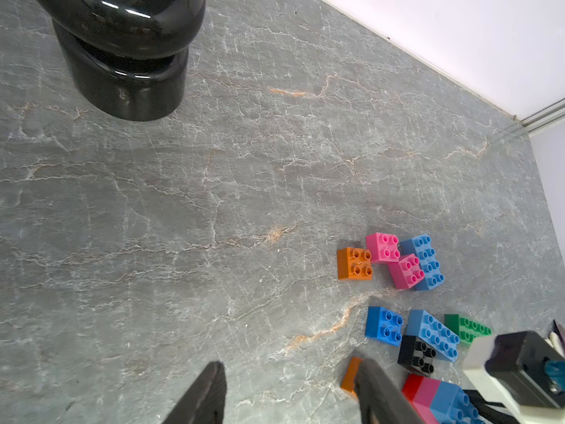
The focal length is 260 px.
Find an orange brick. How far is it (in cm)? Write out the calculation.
Position in the image: (354, 259)
Opposite edges: (337, 263), (370, 263)
Size in pixels = 370 - 337 = 33 px
Actual size ≈ 3.7 cm
Distance = focal length · actual size / size in pixels = 260 · 3.7 / 33 = 29.2 cm
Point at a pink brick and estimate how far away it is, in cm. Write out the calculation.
Position in the image: (382, 243)
Opposite edges: (367, 248), (397, 247)
Size in pixels = √((397 - 367)² + (248 - 247)²) = 30 px
Actual size ≈ 3.7 cm
Distance = focal length · actual size / size in pixels = 260 · 3.7 / 30 = 32.1 cm
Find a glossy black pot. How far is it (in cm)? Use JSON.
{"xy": [123, 41], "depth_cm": 16.2}
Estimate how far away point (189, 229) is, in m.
0.23
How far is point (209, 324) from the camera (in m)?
0.22
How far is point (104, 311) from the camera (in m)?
0.19
